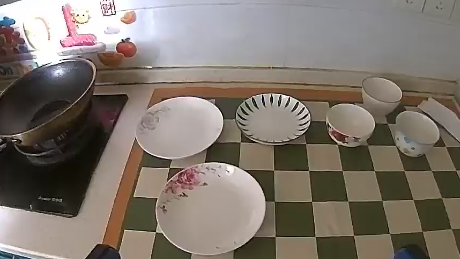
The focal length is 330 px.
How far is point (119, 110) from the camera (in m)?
0.84
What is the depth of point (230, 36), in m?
0.83
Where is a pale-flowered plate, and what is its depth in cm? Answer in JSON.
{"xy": [179, 128], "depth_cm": 79.6}
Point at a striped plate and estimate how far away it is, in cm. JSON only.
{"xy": [273, 118], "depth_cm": 82.5}
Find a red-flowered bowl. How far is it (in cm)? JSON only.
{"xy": [349, 123], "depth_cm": 78.3}
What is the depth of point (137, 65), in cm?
90.0
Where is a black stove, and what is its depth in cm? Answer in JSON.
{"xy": [40, 177], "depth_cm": 67.2}
